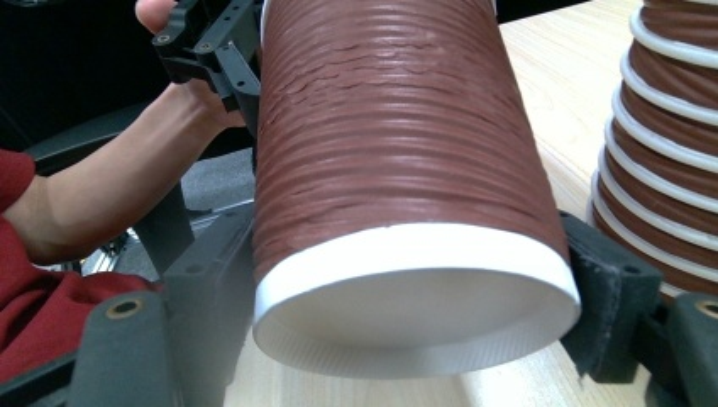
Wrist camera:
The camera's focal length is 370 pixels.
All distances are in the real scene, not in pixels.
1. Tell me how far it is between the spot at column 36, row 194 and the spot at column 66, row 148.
Around 12.2 centimetres, point to point.
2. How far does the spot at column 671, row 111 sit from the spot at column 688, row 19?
The distance is about 2.5 centimetres.
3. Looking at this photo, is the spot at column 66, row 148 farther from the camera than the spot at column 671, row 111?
yes
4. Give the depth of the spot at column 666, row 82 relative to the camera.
It's roughly 10.9 centimetres from the lens.
